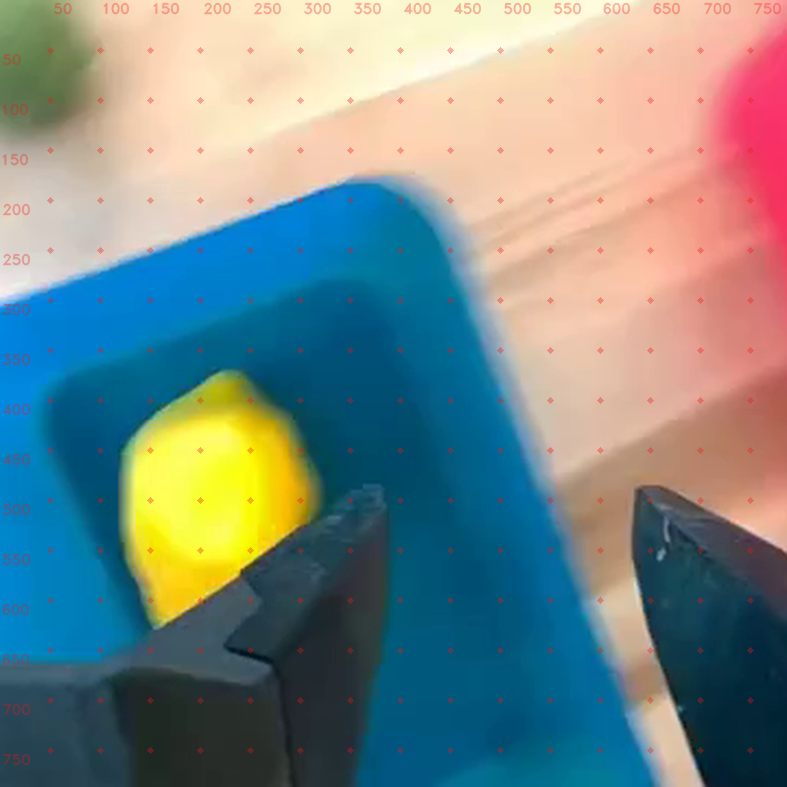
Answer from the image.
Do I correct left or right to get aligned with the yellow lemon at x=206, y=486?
Left
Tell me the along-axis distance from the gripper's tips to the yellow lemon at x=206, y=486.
0.04 m
